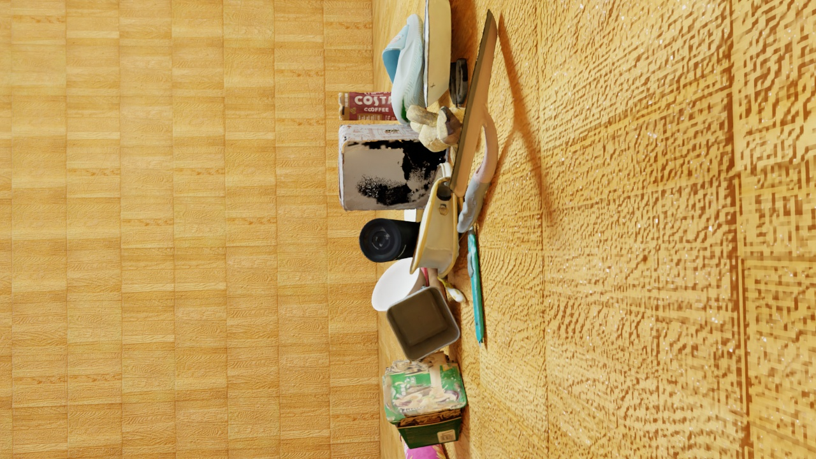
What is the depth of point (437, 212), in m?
0.839
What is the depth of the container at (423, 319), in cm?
91.6
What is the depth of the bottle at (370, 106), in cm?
118.5
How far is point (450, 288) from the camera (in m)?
0.893
